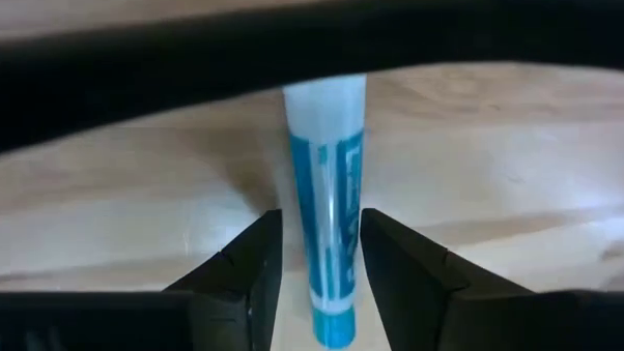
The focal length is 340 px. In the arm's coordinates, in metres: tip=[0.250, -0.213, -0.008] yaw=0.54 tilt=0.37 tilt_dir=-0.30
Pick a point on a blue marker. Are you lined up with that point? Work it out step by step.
Blue marker: pixel (323, 100)
Spot straight below the gripper: (325, 226)
Error right in the image: about -0.002 m
Error up in the image: about 0.045 m
Image right, in the arm's axes = (cos(yaw), sin(yaw)) = (cos(0.54), sin(0.54)) = (0.858, 0.514)
Image up, in the arm's axes = (-sin(yaw), cos(yaw)) = (-0.514, 0.858)
Move = error right * image right + error up * image up = -0.002 * (0.858, 0.514) + 0.045 * (-0.514, 0.858) = (-0.025, 0.038) m
Goal = tip + move = (0.250, -0.213) + (-0.025, 0.038) = (0.225, -0.175) m
Length of the move = sqrt((-0.025)^2 + 0.038^2) = 0.045 m
Lined up (within 0.02 m)? 0.045 >= 0.02, so no
